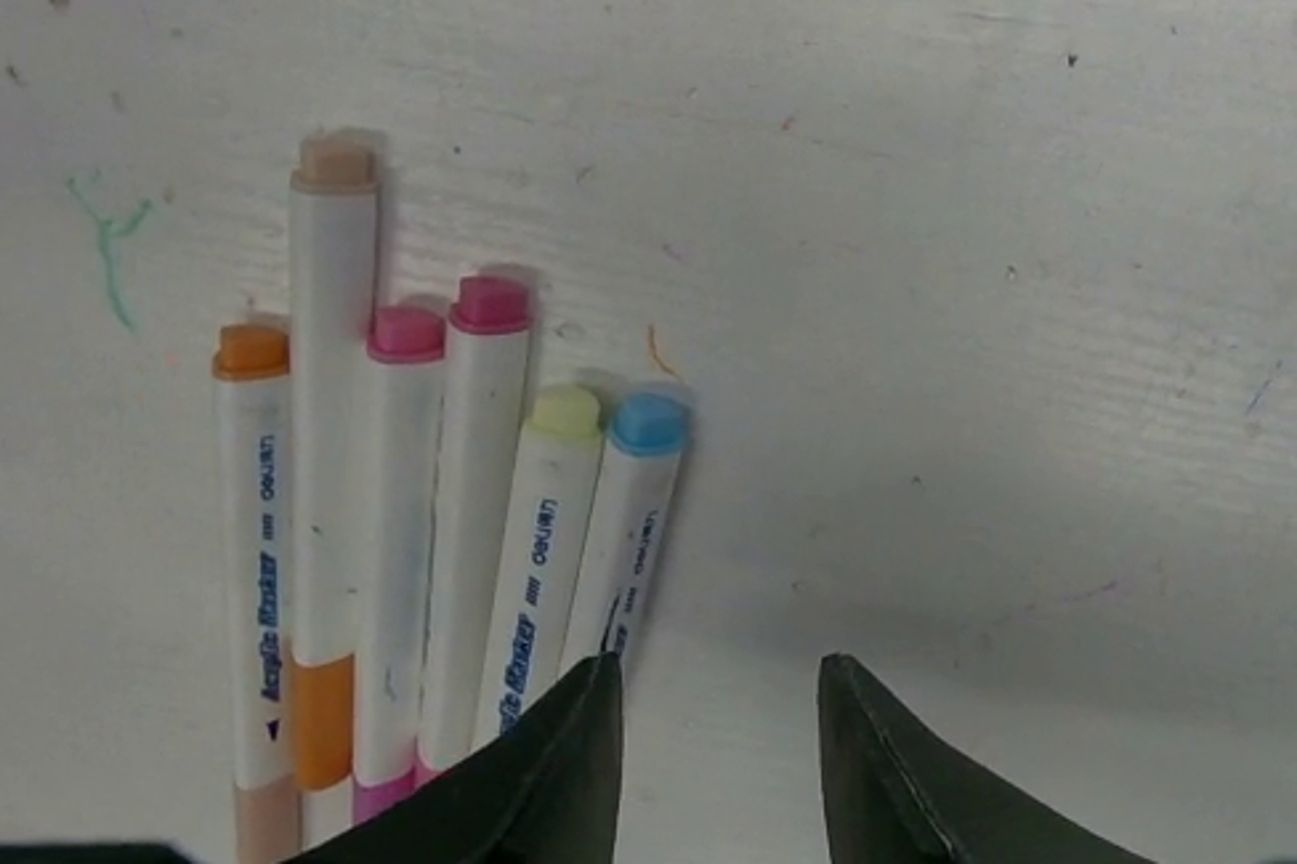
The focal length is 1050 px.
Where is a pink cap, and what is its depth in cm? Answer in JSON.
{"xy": [490, 304], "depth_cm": 16.4}
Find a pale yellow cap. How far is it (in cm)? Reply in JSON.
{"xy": [567, 410], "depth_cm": 16.9}
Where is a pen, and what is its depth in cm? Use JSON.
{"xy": [248, 368], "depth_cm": 17.4}
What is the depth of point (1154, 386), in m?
0.16
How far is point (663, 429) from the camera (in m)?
0.17
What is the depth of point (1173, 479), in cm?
16.7
